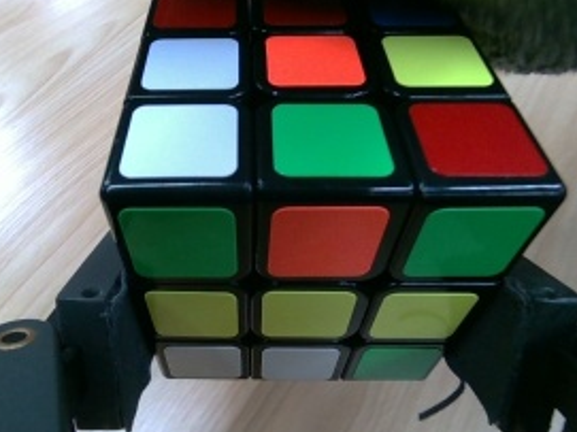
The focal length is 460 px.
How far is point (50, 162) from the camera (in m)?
0.22
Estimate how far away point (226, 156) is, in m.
0.06
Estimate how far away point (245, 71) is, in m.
0.07
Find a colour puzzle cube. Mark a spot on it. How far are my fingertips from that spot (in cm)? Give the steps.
Where the fingertips would meet: at (287, 250), depth ≈ 11.2 cm
Colour puzzle cube: at (333, 192), depth ≈ 6.0 cm
Ahead = object depth - fingertip depth = 6.0 - 11.2 = -5.2 cm
Right of the fingertips ≈ 0.1 cm
Down from the fingertips ≈ -0.8 cm
Distance = √(ahead² + right² + down²) = √((-5.2)² + 0.1² + (-0.8)²) = 5.3 cm
